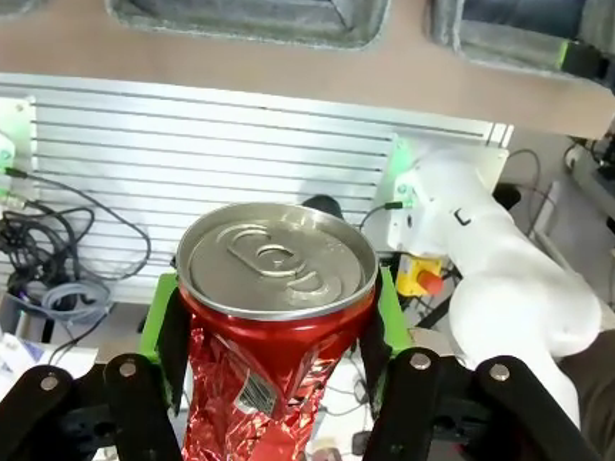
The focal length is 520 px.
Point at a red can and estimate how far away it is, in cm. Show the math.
Pixel: (277, 279)
Edge pixels: (191, 339), (355, 336)
Apparent size = sqrt((355 - 191)^2 + (339 - 336)^2) = 164 px
Actual size ≈ 4.2 cm
Distance from the camera = focal length * actual size / apparent size = 520 * 4.2 / 164 = 13.3 cm
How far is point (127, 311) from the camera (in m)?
0.98
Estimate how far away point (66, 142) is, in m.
0.79
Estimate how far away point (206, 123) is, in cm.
79.2
